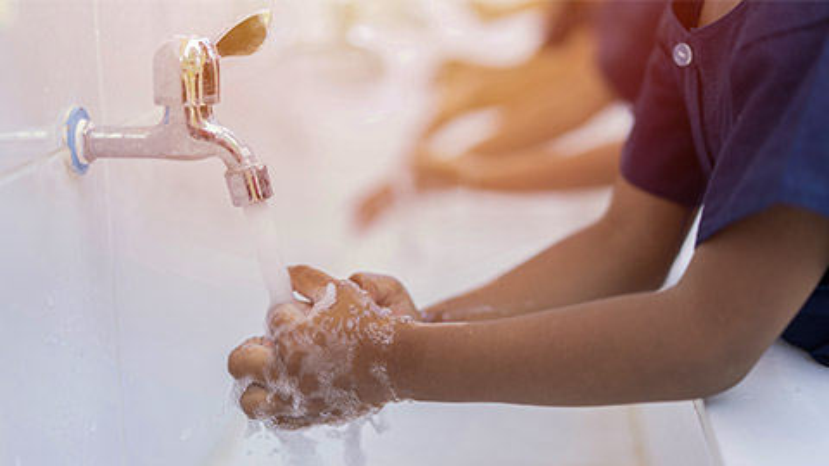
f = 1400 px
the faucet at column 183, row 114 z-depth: 73.7 cm
